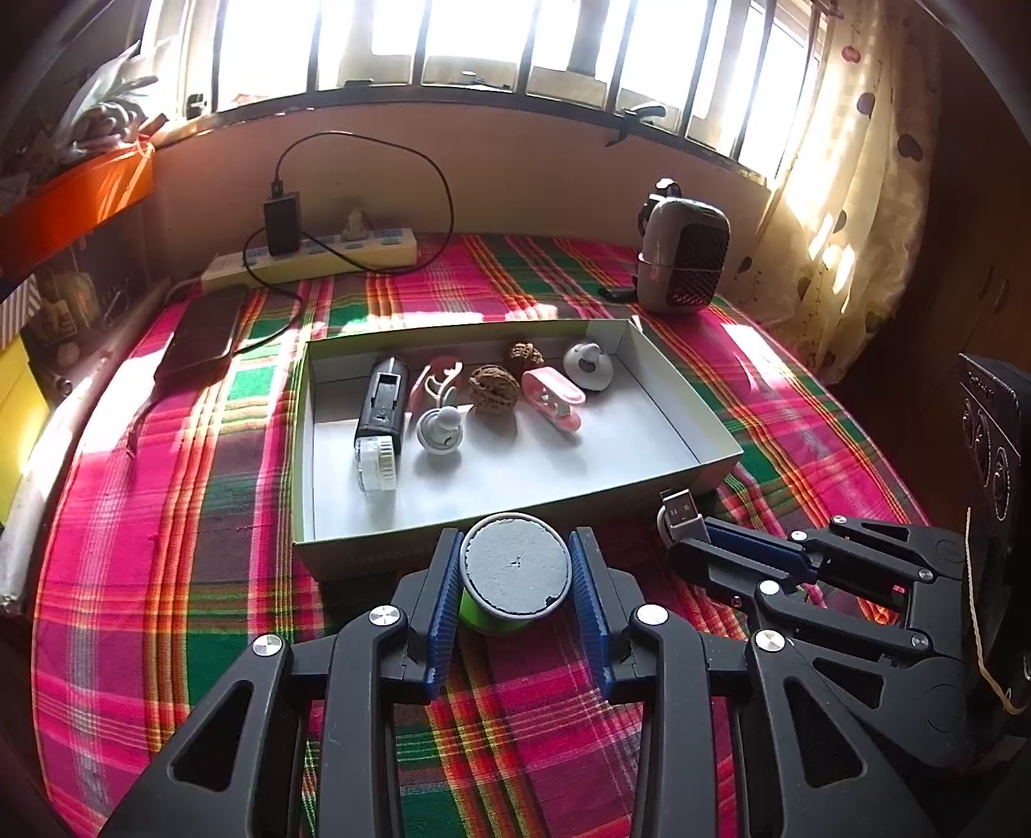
> Quick one: is the pink clip seen at column 549, row 391 under 49 mm wide?
(1) No
(2) Yes
2
> how long the pink clip seen at column 549, row 391 is?
(1) 47 mm
(2) 73 mm
1
> Give me the depth of the dark phone seen at column 198, row 353.
(1) 125 mm
(2) 455 mm
(3) 65 mm
(4) 238 mm
4
> What's the depth of the cardboard box seen at column 649, row 434 in this frame?
(1) 262 mm
(2) 450 mm
1
